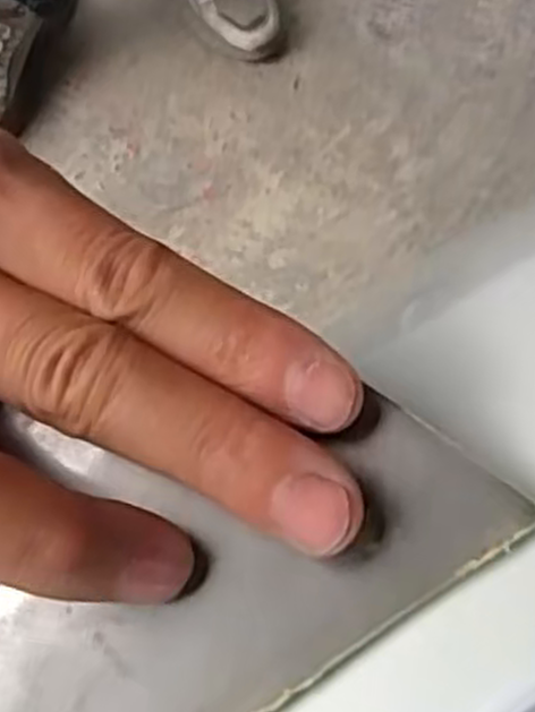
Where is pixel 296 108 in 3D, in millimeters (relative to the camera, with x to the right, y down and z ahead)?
(33, -280, 982)

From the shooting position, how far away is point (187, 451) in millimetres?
149

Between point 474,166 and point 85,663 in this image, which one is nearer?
point 85,663

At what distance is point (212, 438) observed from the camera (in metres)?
0.149

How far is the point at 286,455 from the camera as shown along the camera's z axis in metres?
0.147

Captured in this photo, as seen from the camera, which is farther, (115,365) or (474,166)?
(474,166)

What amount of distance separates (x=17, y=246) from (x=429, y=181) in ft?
2.813

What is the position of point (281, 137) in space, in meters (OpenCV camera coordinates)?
(0.016, -0.243, 0.971)

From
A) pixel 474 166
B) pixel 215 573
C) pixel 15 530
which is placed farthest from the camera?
pixel 474 166

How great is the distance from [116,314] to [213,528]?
0.133ft

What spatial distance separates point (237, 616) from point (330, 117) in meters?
0.884

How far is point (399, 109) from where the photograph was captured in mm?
981

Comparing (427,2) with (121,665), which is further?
(427,2)

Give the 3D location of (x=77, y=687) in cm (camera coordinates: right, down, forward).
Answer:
(-3.2, 5.5, 16.0)

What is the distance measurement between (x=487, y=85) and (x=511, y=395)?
2.939 ft

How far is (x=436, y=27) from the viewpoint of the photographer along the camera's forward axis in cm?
99.6

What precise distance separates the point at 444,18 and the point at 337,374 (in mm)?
954

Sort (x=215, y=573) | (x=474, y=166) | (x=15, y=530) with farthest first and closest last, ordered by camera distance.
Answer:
1. (x=474, y=166)
2. (x=215, y=573)
3. (x=15, y=530)

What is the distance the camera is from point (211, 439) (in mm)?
149

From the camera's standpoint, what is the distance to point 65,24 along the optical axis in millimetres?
969

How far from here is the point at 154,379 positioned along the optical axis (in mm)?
151

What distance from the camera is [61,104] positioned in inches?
37.45

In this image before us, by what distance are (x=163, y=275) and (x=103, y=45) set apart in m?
0.896
